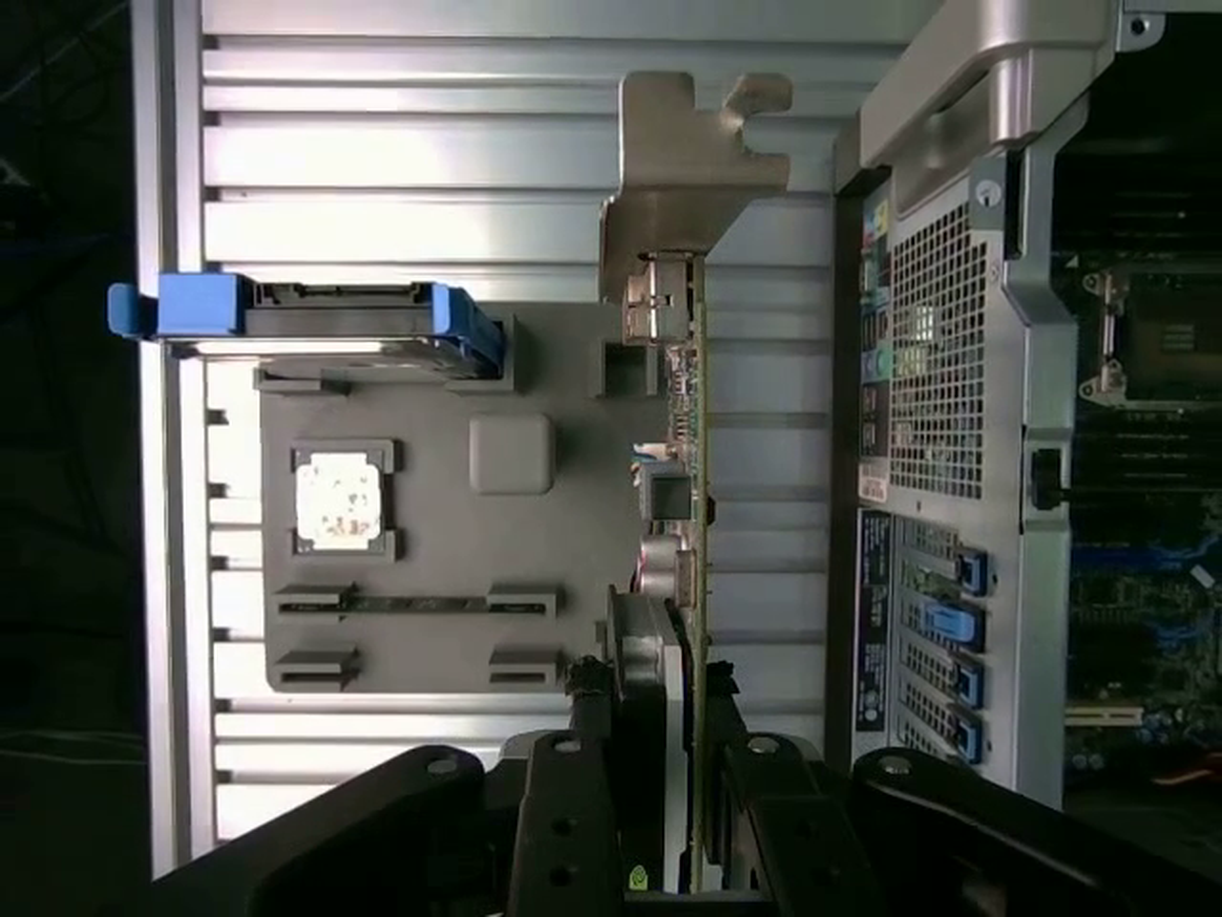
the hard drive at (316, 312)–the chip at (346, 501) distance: 6.2 in
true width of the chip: 1.8 in
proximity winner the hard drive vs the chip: the hard drive
